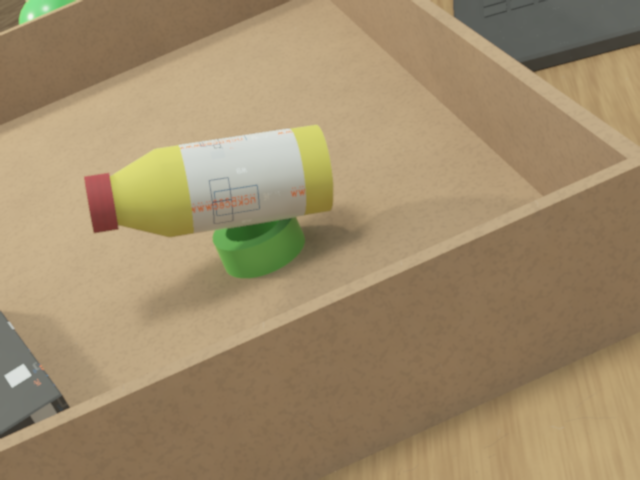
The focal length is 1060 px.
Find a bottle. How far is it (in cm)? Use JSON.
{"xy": [216, 184], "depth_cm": 53.7}
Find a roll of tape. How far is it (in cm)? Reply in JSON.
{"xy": [260, 249], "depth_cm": 56.5}
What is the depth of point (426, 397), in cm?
42.7
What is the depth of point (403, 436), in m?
0.433
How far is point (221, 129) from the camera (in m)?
0.760
